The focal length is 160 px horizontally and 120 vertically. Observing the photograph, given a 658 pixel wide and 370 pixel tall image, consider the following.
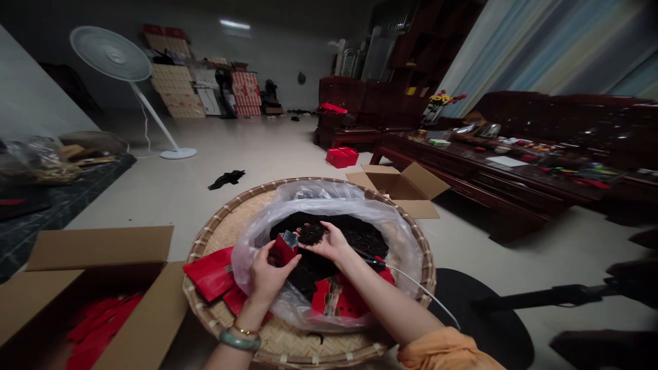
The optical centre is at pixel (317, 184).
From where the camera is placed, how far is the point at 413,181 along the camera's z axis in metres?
1.13

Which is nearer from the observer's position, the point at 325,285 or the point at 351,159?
the point at 325,285

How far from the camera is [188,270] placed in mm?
382

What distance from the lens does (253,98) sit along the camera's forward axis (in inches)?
166.23

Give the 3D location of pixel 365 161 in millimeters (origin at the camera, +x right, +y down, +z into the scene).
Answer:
(565, -369, 1904)

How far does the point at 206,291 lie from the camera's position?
13.74 inches

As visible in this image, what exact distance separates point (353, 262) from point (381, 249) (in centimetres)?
20.4

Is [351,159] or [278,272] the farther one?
[351,159]

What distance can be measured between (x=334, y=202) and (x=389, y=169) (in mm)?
1085

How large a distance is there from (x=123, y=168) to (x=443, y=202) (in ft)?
9.70

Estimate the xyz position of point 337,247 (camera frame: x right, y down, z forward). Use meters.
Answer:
(0.045, 0.188, 0.362)

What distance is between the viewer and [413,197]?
113.2cm

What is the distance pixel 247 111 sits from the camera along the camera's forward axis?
14.346 ft

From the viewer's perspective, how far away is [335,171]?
174.8 centimetres

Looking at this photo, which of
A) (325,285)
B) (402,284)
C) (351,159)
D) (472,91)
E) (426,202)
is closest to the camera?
(325,285)

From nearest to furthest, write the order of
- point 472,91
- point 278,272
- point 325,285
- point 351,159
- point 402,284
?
point 278,272
point 325,285
point 402,284
point 351,159
point 472,91

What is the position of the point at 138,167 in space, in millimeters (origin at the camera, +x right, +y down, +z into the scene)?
(-1831, -237, 1634)

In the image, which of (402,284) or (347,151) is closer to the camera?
(402,284)

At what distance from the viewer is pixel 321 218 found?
545 millimetres

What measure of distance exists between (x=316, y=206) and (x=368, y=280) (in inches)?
8.97

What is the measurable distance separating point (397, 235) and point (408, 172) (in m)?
0.88

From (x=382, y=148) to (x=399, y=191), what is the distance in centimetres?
71.0

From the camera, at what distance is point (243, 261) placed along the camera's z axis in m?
0.36
